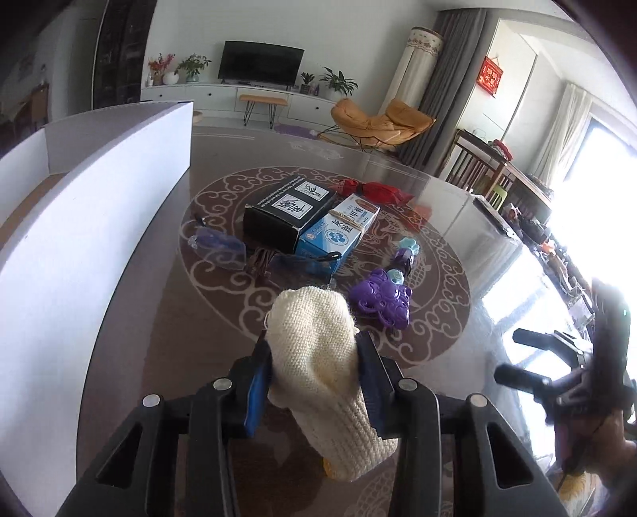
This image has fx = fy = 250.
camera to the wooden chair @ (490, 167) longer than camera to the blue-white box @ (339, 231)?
yes
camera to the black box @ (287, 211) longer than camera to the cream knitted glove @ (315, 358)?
yes
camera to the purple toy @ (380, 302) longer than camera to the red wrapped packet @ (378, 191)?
no
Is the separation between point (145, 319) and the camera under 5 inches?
no
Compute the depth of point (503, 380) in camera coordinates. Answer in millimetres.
around 187 millimetres
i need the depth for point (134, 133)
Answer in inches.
around 5.2 inches
